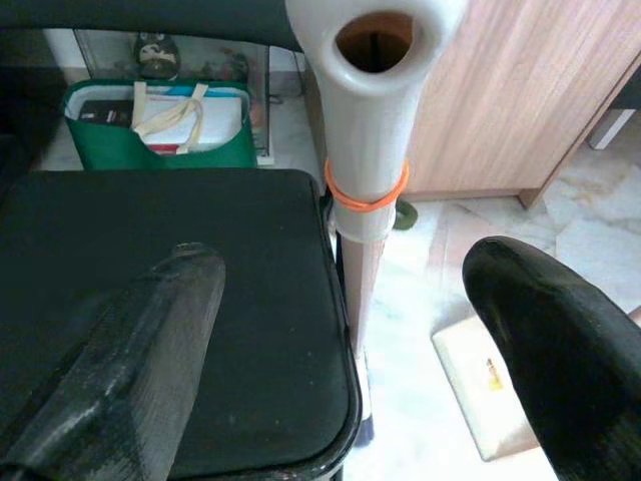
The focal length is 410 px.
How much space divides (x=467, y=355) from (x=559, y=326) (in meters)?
0.860

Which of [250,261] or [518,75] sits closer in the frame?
[250,261]

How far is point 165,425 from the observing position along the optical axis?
0.068 metres

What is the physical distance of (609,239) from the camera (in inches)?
44.47

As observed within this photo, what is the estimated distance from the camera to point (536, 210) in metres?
1.168

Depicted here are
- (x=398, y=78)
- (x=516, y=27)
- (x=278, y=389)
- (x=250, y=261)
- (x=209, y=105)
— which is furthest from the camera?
(x=209, y=105)

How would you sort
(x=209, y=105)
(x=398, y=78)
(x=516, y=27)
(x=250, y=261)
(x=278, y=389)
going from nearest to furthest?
(x=398, y=78) → (x=278, y=389) → (x=250, y=261) → (x=516, y=27) → (x=209, y=105)

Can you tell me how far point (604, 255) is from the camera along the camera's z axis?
1.088 m

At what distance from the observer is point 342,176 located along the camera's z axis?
0.104m

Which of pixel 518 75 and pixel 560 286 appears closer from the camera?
pixel 560 286

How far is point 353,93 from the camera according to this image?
70 millimetres

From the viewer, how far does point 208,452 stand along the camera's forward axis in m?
0.326

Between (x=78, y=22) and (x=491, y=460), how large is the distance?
0.874 metres

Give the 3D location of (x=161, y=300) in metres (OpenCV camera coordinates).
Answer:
(-0.028, 0.010, 0.070)

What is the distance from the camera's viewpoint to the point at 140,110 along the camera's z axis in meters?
0.869

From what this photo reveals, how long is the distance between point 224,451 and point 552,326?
322mm

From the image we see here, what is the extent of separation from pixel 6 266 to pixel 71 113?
0.546 meters

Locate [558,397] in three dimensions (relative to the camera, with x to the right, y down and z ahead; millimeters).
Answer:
(40, 26, 69)

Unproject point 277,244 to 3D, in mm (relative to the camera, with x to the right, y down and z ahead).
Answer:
(-54, 1, 475)

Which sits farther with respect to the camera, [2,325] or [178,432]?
[2,325]

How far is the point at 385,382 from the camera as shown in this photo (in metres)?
0.814

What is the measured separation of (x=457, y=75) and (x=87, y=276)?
0.711 m

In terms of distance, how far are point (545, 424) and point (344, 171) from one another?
67mm
